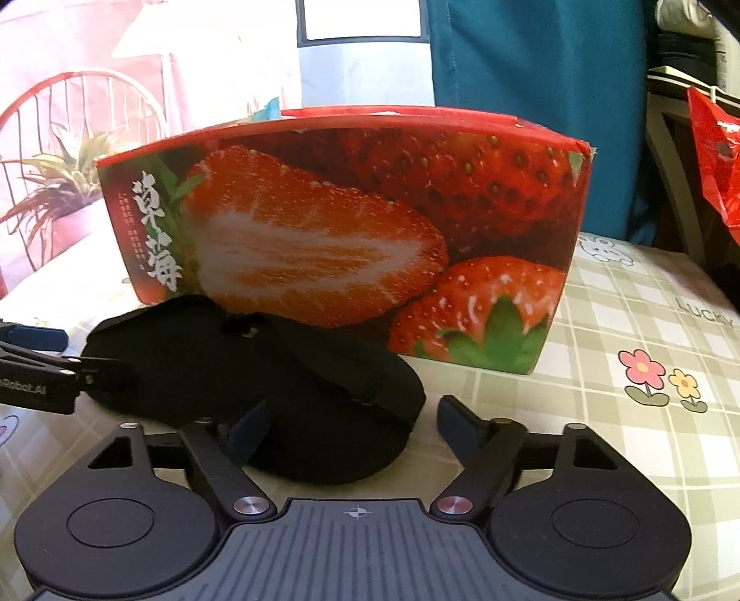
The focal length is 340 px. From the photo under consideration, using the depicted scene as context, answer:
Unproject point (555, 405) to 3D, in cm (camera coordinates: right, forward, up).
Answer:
(10.8, 15.9, -4.4)

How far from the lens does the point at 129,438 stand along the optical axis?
0.071m

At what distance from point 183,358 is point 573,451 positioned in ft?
0.635

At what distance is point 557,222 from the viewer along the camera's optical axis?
0.405ft

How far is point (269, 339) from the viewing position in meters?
0.190

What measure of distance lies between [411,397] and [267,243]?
0.355 ft

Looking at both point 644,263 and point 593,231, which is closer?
point 644,263

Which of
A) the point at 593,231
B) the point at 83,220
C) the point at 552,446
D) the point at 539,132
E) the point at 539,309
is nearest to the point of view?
the point at 552,446

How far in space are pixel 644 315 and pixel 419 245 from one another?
0.736 feet

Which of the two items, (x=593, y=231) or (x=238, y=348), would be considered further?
(x=593, y=231)

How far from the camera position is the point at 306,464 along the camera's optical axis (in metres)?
0.125

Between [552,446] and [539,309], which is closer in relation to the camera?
[552,446]

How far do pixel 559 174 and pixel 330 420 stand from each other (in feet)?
0.474

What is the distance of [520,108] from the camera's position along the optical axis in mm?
323

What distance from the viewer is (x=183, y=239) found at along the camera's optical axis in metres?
0.193

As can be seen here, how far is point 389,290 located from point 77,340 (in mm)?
258

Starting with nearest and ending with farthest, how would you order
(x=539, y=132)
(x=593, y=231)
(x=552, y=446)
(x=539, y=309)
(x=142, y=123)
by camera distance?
(x=552, y=446) < (x=539, y=132) < (x=539, y=309) < (x=593, y=231) < (x=142, y=123)

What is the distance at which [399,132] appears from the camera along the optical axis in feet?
0.404

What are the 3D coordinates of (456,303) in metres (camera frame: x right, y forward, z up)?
(0.050, 0.164, 0.009)

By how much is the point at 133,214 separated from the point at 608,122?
48.6cm

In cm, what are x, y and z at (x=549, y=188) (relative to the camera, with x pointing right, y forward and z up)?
(7.9, 11.6, 5.5)

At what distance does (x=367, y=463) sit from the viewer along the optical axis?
0.423 ft

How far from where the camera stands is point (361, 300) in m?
0.180
